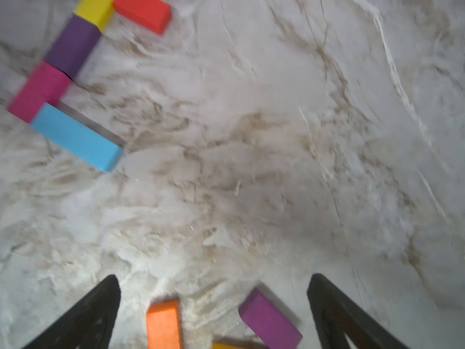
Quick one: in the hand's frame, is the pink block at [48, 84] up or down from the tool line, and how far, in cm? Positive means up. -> +7.4
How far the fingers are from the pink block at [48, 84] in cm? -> 24.8
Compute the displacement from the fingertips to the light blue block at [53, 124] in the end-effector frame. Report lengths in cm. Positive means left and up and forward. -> +16.6, +4.0, +13.5
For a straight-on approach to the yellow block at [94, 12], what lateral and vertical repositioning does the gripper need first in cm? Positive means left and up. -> +13.7, +14.0
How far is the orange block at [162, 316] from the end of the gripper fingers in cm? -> 12.6
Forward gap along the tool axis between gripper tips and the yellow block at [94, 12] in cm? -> 20.6
